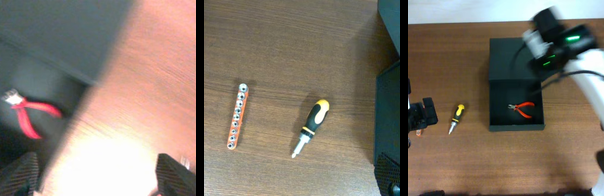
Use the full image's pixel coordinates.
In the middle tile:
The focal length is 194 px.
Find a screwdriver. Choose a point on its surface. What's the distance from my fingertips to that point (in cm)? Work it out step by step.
Where the fingertips would meet: pixel (283, 163), depth ≈ 9.5 cm
Screwdriver: pixel (310, 127), depth ≈ 34.6 cm
Forward = object depth − fingertip depth = 34.6 − 9.5 = 25.1 cm
Right of the fingertips ≈ 4.5 cm
Down from the fingertips ≈ 2.5 cm
Distance = √(forward² + right² + down²) = √(25.1² + 4.5² + 2.5²) = 25.6 cm
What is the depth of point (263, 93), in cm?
38.1
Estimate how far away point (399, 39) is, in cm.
36.6
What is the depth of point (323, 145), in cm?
36.4
